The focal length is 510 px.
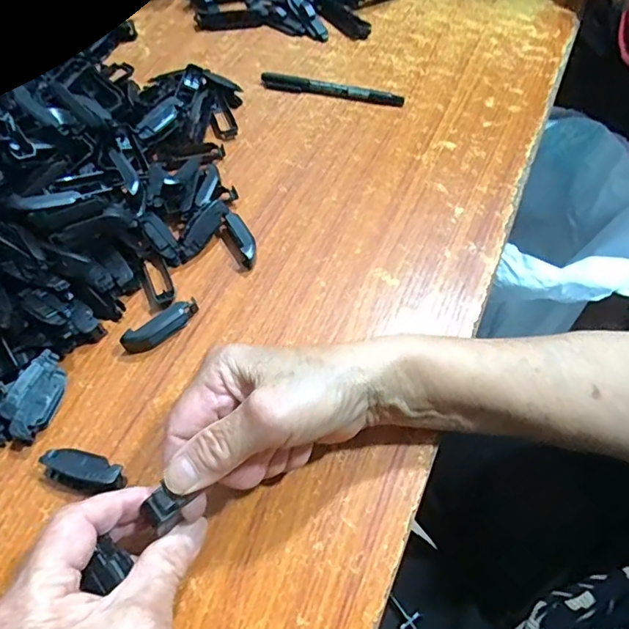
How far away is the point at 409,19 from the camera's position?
557 mm

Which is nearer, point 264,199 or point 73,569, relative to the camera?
point 73,569

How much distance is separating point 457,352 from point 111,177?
0.287m

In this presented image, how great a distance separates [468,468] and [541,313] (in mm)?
223

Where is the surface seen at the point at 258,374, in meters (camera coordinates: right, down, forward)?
(-0.028, 0.029, 0.252)

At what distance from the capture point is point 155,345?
1.149 feet

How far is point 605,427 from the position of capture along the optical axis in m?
0.286

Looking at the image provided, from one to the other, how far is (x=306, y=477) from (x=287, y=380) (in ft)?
0.295

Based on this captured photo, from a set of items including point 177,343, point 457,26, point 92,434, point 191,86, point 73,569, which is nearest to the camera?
point 73,569

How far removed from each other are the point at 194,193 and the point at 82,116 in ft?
0.330

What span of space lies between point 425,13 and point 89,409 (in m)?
0.526

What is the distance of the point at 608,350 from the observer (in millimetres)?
292

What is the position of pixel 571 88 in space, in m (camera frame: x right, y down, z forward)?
(0.368, -0.324, 0.735)

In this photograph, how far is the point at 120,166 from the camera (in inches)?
15.67

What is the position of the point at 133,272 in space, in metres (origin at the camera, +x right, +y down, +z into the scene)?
(-0.133, -0.031, 0.376)

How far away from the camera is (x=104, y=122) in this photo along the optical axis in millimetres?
398

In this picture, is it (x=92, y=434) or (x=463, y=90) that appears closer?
(x=92, y=434)

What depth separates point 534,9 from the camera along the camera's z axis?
562 millimetres

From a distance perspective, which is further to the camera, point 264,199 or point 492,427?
point 264,199

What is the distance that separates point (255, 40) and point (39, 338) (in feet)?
1.255

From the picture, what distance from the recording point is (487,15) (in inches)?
21.88

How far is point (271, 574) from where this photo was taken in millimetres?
279

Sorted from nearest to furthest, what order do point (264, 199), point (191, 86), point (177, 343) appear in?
point (177, 343)
point (264, 199)
point (191, 86)
